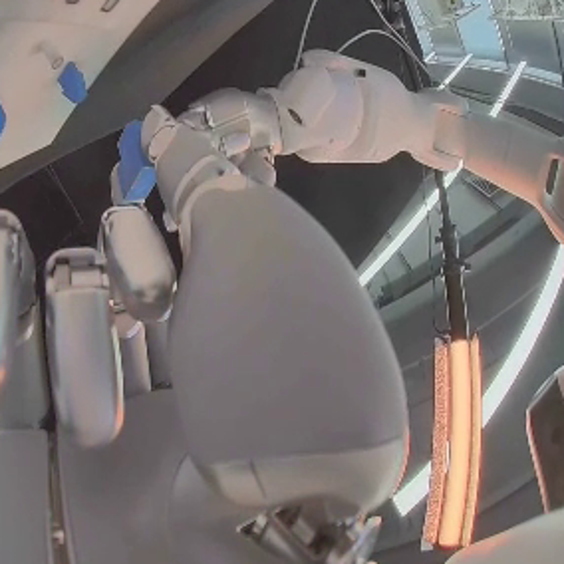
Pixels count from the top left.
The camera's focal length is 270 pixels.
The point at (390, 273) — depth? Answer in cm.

347.4 centimeters

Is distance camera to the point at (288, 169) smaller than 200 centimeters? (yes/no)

Yes

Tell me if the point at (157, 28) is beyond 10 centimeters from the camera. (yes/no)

Yes

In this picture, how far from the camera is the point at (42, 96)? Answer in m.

0.134 meters

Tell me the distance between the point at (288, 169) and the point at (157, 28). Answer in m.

0.832 meters

